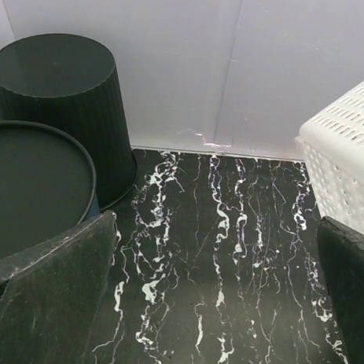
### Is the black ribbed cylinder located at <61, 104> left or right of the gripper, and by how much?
23.1 cm to the left

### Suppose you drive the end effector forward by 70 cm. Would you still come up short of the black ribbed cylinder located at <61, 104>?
no

